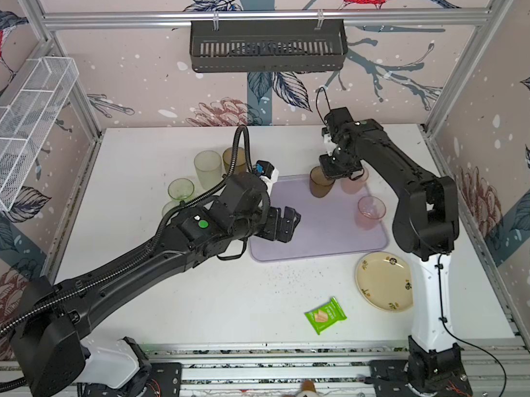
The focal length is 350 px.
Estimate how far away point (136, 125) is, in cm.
125.0
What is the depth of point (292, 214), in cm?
67.1
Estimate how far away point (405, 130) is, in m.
1.225
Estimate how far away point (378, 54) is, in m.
1.058
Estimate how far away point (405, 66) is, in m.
1.092
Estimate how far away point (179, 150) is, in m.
1.250
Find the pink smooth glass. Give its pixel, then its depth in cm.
(366, 217), 92.2 cm
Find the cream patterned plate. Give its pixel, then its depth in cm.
(383, 279), 87.3 cm
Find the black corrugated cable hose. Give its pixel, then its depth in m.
(224, 181), 0.586 m
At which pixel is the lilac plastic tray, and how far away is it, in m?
(328, 225), 0.985 m
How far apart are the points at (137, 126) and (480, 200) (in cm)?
111.2
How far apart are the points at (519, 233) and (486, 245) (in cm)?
14.7
